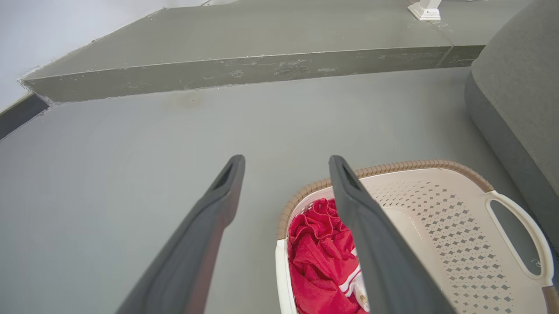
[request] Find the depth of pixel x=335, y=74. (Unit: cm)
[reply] 55 cm
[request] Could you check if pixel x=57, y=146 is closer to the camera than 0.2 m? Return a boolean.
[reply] False
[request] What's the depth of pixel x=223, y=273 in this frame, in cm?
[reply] 33 cm
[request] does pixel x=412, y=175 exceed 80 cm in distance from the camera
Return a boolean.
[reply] False
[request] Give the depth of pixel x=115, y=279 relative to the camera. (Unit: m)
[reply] 0.32 m
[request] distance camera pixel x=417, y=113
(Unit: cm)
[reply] 50 cm
